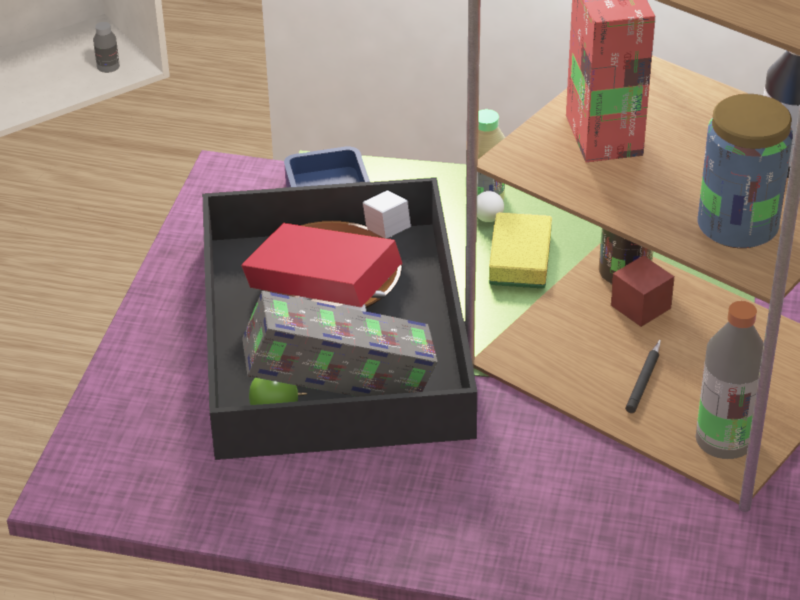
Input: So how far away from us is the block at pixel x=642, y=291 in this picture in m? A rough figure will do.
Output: ~2.3m
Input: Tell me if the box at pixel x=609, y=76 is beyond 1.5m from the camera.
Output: yep
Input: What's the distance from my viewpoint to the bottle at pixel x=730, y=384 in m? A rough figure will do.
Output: ~2.1m
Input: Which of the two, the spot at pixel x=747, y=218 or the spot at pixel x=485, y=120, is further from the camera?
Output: the spot at pixel x=485, y=120
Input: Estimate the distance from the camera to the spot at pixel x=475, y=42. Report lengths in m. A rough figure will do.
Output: ~2.0m
